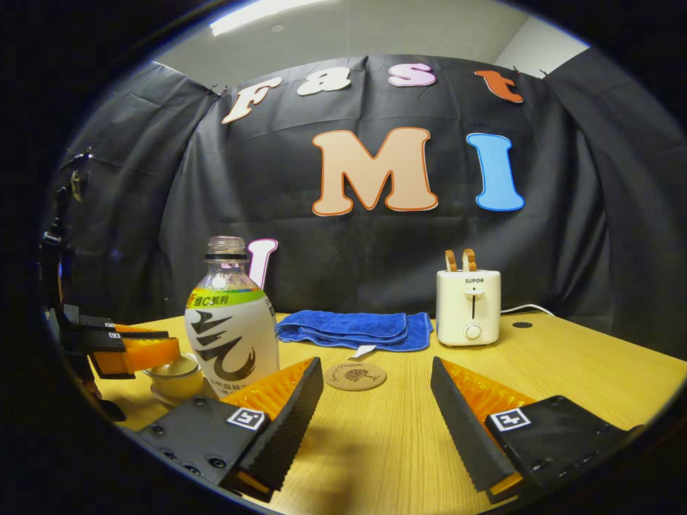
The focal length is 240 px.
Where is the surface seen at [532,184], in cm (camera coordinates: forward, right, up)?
(47.9, 55.6, 26.4)

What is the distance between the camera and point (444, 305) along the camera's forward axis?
0.375 m

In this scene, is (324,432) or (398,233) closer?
(324,432)

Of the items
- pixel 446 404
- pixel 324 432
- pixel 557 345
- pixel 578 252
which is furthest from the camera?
pixel 578 252

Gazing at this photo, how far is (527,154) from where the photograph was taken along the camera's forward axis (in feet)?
1.570

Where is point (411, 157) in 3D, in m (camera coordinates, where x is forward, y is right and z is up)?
(0.591, 0.187, 0.336)

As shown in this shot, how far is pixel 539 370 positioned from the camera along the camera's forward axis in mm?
201

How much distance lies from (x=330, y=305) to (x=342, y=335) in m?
0.225

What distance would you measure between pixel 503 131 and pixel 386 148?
1.348ft

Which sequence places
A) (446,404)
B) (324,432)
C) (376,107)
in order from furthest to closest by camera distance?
(376,107)
(324,432)
(446,404)

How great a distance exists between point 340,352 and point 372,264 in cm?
31.4

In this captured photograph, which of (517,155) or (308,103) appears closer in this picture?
(517,155)

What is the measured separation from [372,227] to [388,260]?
0.115 meters

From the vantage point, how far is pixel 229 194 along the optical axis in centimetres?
76.3

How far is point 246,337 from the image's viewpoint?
108mm

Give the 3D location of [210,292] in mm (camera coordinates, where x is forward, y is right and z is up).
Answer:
(109, -74, -20)

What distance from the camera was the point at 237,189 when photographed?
0.765m

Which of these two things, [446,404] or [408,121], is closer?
[446,404]

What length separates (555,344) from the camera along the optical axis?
0.850 ft

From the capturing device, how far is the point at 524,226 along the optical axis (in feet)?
1.618

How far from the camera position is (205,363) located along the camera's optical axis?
100 millimetres

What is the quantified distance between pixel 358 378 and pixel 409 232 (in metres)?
0.449

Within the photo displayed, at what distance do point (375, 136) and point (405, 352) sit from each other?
0.682m
